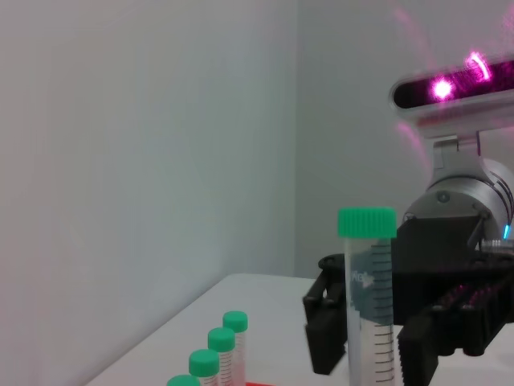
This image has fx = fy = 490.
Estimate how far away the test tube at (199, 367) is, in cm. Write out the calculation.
True size ~ 2.0 cm
Opposite edges: (189, 367), (218, 367)
Size in pixels = 218 - 189 = 29 px
Depth = focal length * true size / size in pixels = 490 * 2.0 / 29 = 33.8 cm
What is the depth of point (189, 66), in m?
0.687
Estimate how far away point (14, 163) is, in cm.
42.2
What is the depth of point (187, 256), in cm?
70.1
